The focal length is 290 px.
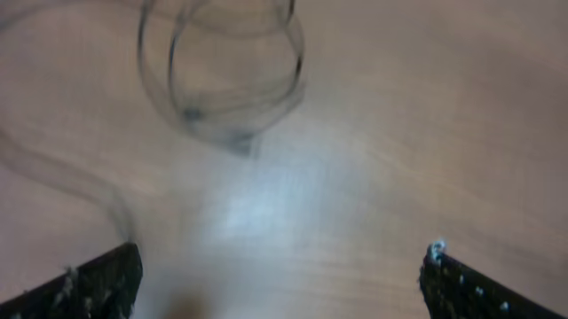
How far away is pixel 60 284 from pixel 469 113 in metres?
0.563

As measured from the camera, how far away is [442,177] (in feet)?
1.452

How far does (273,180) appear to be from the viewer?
37.6cm

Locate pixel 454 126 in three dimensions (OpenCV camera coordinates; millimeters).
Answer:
(279, -56, 470)

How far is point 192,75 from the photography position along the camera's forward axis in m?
0.378

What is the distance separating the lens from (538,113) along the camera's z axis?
525 millimetres

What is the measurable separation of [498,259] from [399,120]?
0.854ft

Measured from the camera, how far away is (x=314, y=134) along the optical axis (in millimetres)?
404

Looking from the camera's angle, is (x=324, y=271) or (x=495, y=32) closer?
(x=324, y=271)

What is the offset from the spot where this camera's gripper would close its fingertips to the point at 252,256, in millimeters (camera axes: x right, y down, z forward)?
(-39, 83, 255)

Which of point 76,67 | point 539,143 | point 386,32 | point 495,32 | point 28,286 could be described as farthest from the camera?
point 495,32

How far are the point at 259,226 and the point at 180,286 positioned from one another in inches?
4.38

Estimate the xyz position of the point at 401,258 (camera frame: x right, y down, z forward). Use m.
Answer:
(0.162, 0.136, 0.398)

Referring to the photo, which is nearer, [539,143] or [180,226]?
[180,226]

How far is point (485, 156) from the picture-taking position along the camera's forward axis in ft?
1.552

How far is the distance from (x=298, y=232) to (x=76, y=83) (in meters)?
0.325

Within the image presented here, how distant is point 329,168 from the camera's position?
0.399m

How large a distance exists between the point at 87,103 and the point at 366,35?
1.346 ft

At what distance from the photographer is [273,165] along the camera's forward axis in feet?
1.248

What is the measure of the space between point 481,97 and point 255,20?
405 millimetres

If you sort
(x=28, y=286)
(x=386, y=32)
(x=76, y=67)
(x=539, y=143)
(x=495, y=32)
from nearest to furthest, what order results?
(x=28, y=286), (x=76, y=67), (x=386, y=32), (x=539, y=143), (x=495, y=32)

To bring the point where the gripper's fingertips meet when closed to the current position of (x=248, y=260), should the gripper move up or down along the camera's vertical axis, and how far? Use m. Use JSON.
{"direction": "down", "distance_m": 0.088}

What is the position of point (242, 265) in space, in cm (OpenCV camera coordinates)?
(-5.1, 12.6, 34.5)

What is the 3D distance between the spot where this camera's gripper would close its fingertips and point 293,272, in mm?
284

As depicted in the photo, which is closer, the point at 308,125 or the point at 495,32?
the point at 308,125

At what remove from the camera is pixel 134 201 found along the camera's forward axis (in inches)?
13.00

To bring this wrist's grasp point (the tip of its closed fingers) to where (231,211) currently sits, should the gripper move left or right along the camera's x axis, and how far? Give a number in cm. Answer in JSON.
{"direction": "left", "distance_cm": 6.5}
